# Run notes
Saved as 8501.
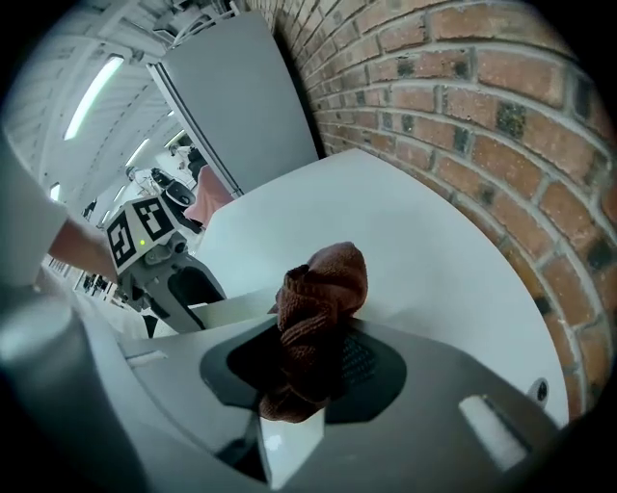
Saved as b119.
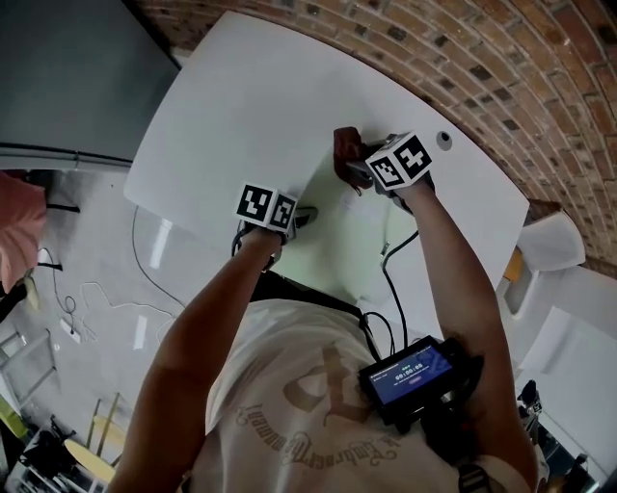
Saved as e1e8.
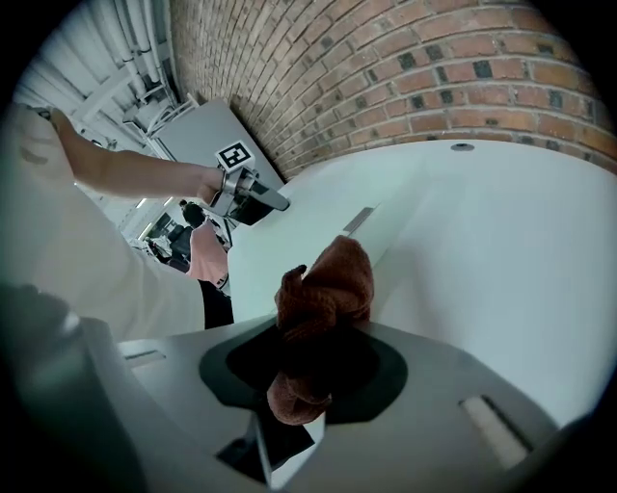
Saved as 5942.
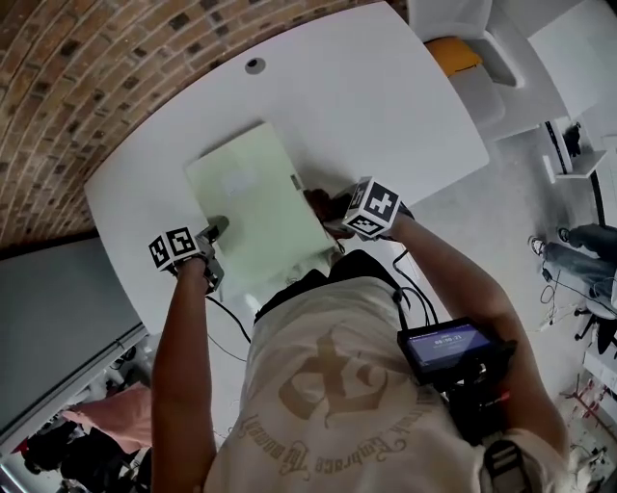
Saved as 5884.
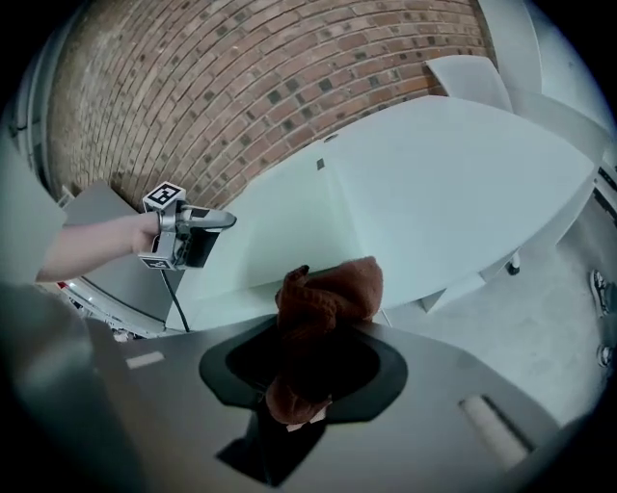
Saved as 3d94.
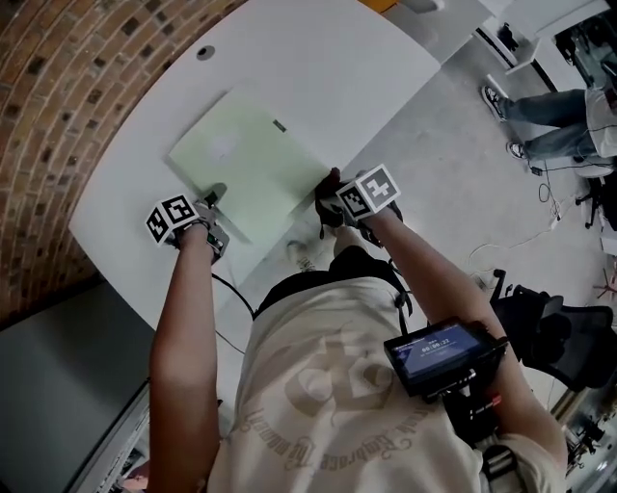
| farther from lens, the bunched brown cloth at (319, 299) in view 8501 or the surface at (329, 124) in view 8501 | The surface at (329, 124) in view 8501. |
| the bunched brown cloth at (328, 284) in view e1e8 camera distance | 99 mm. |
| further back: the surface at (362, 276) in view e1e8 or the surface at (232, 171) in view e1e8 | The surface at (232, 171) in view e1e8. |
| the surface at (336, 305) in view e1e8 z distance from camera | 89 mm. |
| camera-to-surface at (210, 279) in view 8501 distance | 206 mm. |
